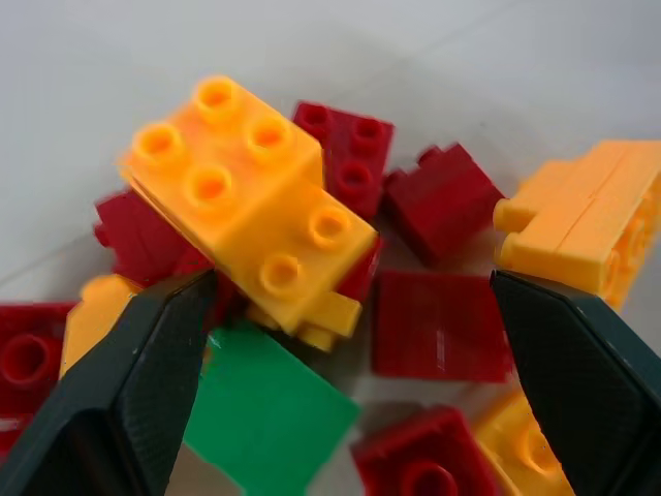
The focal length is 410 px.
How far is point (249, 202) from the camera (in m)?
0.087
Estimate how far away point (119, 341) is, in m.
0.064
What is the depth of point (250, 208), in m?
0.086
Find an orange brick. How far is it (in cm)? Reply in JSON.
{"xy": [253, 196], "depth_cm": 8.7}
